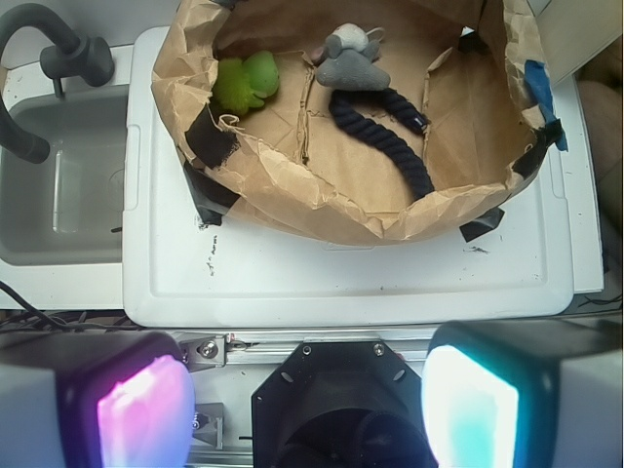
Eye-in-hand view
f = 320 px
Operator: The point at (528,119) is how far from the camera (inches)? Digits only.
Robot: 7.6
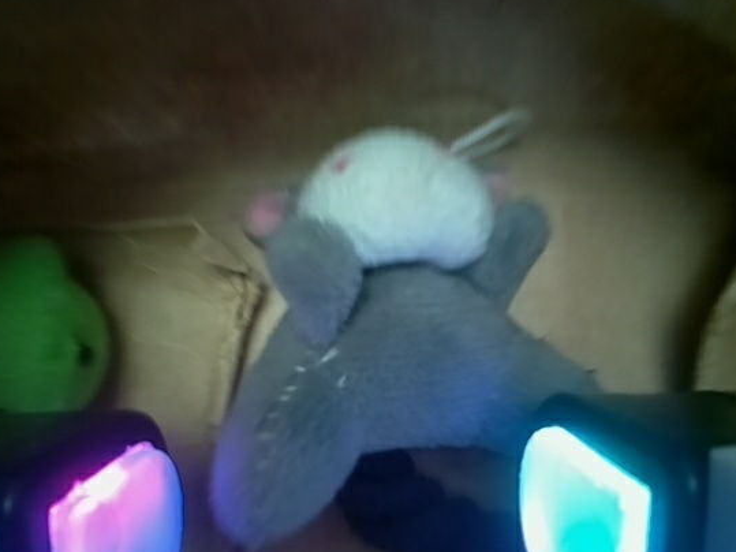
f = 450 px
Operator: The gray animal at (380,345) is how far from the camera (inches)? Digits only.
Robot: 2.6
